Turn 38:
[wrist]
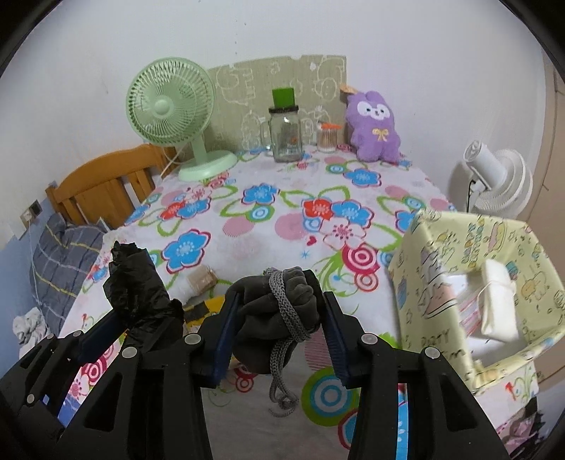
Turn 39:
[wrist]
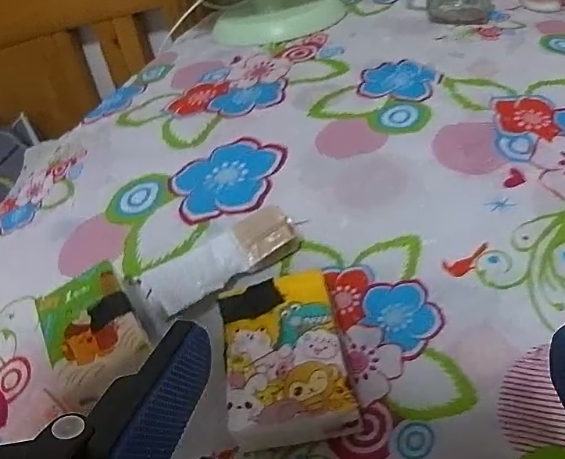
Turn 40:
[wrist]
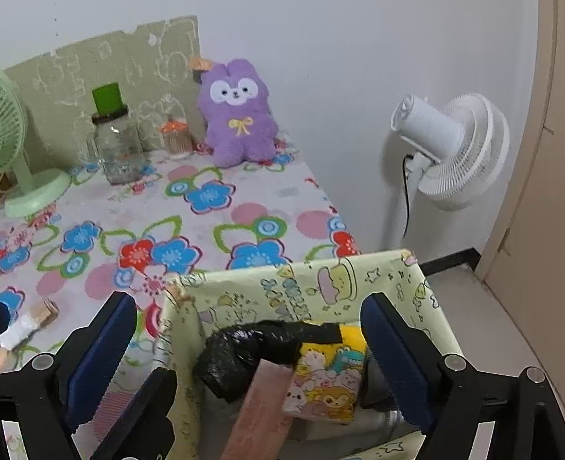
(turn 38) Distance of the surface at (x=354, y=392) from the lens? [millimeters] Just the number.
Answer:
151
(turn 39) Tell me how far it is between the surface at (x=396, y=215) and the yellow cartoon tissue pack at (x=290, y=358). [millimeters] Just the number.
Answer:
120
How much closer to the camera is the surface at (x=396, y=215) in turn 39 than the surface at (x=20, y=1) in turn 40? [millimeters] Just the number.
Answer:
80
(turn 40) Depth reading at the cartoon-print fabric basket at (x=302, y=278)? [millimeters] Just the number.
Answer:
242
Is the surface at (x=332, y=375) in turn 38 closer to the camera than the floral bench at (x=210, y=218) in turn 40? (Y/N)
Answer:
Y
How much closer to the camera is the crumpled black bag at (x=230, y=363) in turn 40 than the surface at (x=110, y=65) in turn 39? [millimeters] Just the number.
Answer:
588
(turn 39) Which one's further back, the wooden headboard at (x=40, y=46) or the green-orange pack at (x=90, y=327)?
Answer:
wooden headboard
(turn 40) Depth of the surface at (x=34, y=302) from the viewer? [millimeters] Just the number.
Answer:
317
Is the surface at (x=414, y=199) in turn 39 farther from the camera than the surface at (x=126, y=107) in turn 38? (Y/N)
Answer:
N
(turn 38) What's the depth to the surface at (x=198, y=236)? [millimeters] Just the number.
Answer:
334
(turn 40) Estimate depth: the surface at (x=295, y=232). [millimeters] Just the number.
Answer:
423
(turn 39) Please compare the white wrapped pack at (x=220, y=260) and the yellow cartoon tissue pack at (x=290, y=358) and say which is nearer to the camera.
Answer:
yellow cartoon tissue pack
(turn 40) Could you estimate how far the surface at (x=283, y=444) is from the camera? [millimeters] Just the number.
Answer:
192
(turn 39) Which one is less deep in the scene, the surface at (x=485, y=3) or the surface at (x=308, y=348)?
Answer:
surface at (x=308, y=348)
